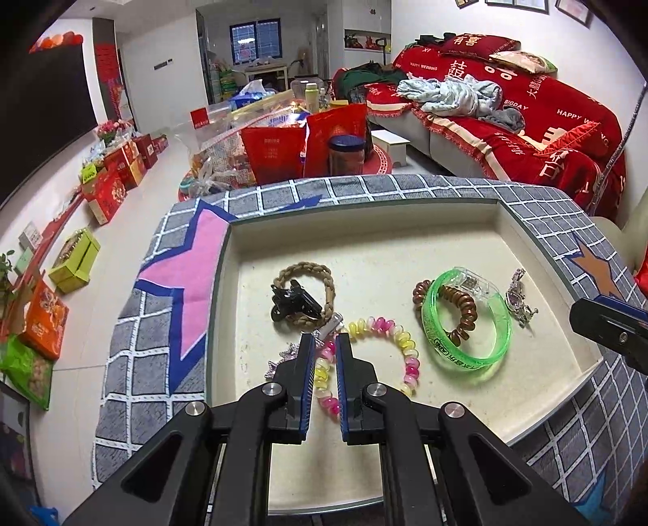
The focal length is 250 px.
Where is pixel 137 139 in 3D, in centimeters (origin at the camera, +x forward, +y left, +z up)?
(166.8, 188.9, 137.2)

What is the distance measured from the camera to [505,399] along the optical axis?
4.94 inches

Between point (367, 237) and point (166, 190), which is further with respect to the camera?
point (166, 190)

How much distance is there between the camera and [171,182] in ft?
5.327

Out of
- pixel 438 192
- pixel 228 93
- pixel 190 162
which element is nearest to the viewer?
pixel 438 192

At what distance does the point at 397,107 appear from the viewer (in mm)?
1395

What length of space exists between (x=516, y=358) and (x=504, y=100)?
184.5 centimetres

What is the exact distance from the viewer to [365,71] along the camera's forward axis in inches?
76.97

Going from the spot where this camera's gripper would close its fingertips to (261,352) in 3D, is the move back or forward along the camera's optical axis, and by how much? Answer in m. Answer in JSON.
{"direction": "forward", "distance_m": 0.031}

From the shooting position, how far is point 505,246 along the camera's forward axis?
227 mm

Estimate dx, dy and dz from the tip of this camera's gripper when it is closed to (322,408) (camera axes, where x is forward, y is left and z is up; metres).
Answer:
(0.005, 0.002, -0.044)

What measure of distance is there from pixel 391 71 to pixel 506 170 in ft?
7.291

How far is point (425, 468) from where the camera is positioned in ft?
0.148

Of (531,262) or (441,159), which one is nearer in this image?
(531,262)

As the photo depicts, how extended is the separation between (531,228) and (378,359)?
11.45 inches

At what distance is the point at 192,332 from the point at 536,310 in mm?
295

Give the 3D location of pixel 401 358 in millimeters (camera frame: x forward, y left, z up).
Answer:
(153, -49, -53)

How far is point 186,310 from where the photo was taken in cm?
18.5

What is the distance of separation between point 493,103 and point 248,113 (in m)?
1.466

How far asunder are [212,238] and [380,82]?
8.321 ft

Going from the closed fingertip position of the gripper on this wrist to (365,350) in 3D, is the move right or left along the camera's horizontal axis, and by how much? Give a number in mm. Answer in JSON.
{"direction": "right", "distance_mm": 26}

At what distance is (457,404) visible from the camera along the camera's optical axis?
66 mm

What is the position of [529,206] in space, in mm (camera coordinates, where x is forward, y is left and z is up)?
(291, -326, 114)

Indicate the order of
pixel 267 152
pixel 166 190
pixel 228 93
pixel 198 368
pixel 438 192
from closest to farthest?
pixel 198 368 → pixel 438 192 → pixel 267 152 → pixel 166 190 → pixel 228 93

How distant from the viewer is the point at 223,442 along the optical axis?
0.208ft

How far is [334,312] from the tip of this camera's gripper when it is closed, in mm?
49
